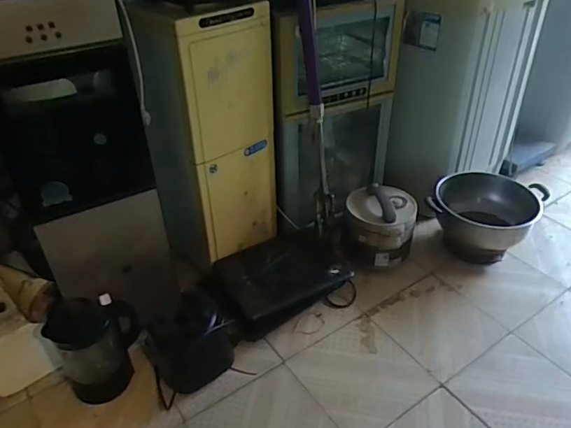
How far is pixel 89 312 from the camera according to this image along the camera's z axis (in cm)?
106.7

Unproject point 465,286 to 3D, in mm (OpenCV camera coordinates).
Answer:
(593, 238, 1565)

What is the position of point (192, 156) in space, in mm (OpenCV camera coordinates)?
(-248, -153, 1260)

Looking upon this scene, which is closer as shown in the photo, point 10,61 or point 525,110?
point 10,61

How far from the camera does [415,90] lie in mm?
1610

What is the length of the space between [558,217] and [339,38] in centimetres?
111.2

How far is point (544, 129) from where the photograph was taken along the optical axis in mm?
2139

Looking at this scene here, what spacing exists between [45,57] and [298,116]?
743mm

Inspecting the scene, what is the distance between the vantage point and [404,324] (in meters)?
1.44

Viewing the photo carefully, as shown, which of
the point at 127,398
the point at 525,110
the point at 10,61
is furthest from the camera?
the point at 525,110

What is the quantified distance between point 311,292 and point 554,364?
2.313 ft

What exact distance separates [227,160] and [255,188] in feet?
0.55

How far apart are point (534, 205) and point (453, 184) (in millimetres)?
274

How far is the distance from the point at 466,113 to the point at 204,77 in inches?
37.20

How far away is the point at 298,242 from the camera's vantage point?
1575mm

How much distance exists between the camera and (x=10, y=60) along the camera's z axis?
2.740ft

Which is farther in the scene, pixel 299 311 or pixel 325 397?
pixel 299 311

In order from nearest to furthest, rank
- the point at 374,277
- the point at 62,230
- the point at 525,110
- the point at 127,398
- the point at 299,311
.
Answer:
1. the point at 62,230
2. the point at 127,398
3. the point at 299,311
4. the point at 374,277
5. the point at 525,110

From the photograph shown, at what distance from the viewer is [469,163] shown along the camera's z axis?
5.847 feet

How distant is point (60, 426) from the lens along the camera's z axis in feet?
3.65

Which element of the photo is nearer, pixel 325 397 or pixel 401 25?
pixel 325 397

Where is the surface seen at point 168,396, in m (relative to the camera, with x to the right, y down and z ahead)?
(-0.289, 0.451, 1.173)

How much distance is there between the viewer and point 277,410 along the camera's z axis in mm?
1193
